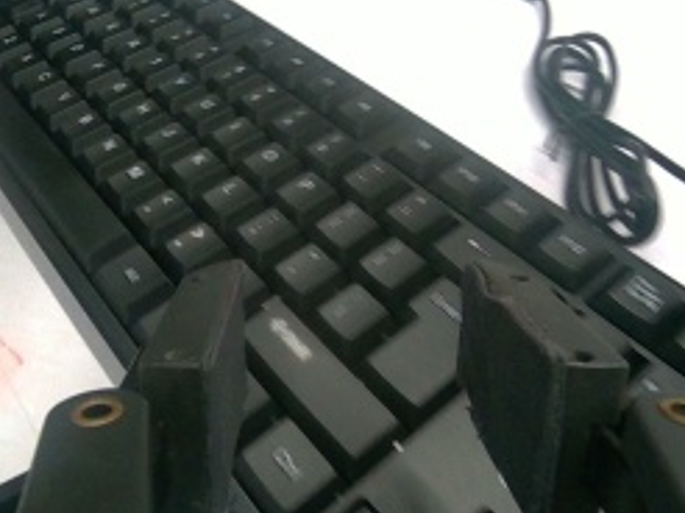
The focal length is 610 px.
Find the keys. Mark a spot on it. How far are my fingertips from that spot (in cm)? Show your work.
Where the fingertips would meet: at (347, 310), depth ≈ 11.2 cm
Keys: at (310, 277), depth ≈ 16.6 cm
Forward = object depth - fingertip depth = 16.6 - 11.2 = 5.4 cm
Right of the fingertips ≈ -0.6 cm
Down from the fingertips ≈ -0.6 cm
Distance = √(forward² + right² + down²) = √(5.4² + (-0.6)² + (-0.6)²) = 5.5 cm
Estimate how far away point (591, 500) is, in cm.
7.5
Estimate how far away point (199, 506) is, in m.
0.07
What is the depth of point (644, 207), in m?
0.18
